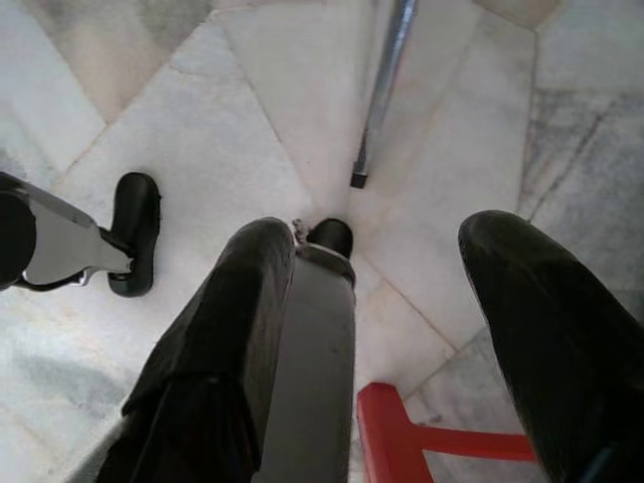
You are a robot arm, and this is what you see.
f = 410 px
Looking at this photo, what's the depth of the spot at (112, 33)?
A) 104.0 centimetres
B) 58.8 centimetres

B

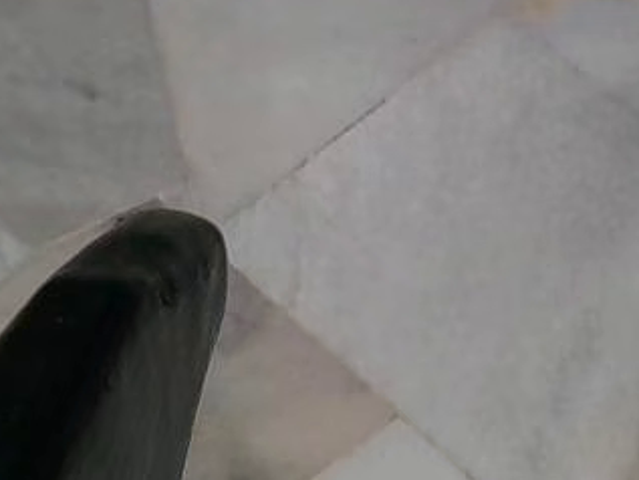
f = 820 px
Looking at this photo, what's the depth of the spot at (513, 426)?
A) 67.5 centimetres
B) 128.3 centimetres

A

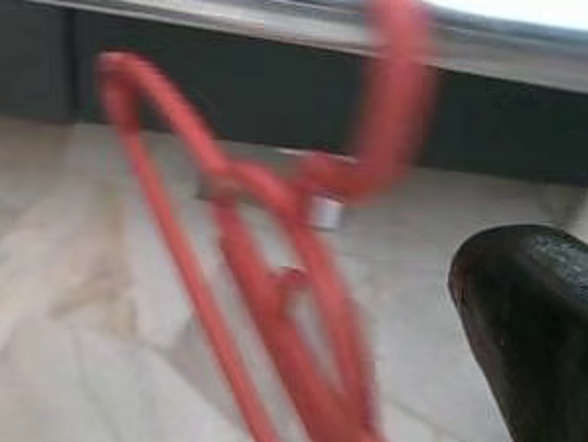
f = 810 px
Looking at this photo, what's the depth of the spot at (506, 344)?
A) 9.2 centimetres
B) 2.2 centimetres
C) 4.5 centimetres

A

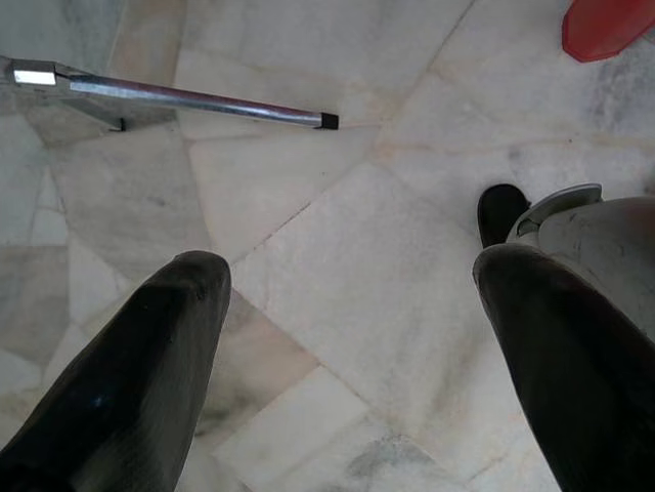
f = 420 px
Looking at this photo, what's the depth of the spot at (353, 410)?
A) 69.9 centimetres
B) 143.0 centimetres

A

